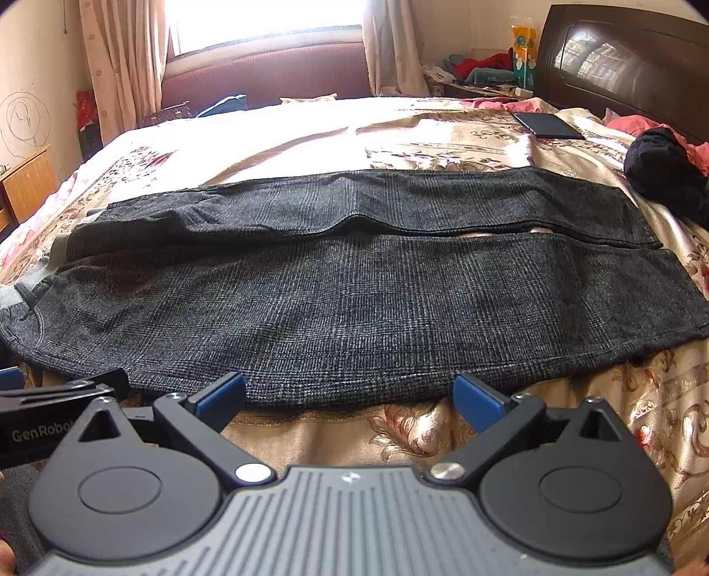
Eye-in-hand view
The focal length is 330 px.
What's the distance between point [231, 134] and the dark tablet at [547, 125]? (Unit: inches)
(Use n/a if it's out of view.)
Approximately 35.4in.
